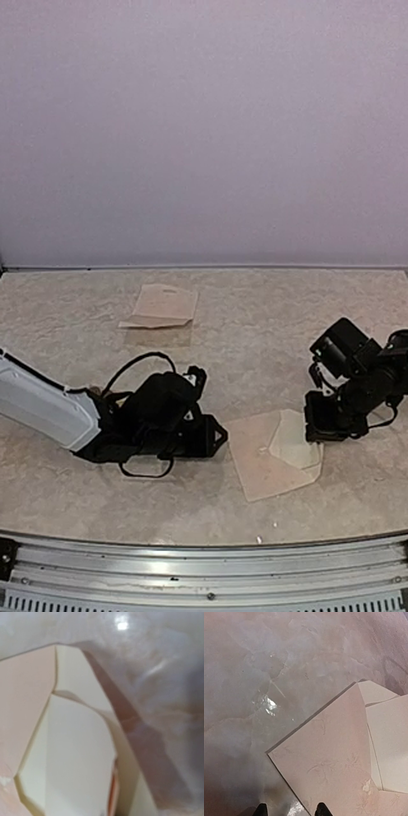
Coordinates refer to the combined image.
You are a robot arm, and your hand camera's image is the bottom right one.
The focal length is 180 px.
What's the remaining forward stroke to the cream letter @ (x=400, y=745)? about 7.1 cm
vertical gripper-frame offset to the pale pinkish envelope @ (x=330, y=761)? up 0.4 cm
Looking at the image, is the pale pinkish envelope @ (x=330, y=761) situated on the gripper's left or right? right
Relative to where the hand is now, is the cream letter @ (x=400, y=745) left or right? right
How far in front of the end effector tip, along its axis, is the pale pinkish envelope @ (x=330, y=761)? about 3.9 cm
